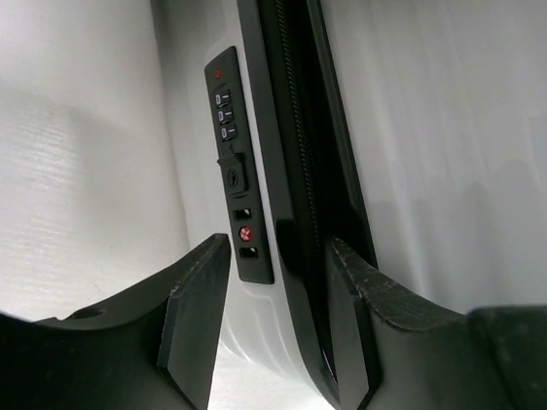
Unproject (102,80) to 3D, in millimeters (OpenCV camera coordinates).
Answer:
(-89, -65, 200)

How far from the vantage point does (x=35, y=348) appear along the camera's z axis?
1.64 inches

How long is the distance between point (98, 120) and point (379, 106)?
5.68 inches

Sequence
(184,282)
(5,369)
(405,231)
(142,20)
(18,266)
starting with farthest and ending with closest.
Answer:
(142,20)
(18,266)
(405,231)
(184,282)
(5,369)

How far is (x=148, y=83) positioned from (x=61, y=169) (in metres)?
0.068

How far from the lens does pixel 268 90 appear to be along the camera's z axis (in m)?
0.133

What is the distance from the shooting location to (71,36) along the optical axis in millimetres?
192

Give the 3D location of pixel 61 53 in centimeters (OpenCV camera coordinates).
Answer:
(-10.4, -7.5, 18.9)

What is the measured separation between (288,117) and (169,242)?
0.382 feet

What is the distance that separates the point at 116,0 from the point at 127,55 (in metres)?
0.031

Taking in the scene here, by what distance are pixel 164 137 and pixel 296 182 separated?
0.117 metres

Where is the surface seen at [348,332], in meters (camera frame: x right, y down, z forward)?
(0.016, 0.027, 0.079)

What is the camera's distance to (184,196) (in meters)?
0.218

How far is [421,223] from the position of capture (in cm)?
12.0

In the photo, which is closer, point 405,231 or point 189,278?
point 189,278

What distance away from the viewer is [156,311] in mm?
75

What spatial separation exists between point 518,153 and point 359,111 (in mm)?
51

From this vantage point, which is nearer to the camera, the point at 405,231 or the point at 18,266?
the point at 405,231

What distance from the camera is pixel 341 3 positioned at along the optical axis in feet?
0.428

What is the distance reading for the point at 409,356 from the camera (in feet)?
0.158

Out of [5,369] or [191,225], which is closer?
[5,369]

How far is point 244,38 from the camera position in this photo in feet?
0.462

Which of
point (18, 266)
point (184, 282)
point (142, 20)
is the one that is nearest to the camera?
point (184, 282)
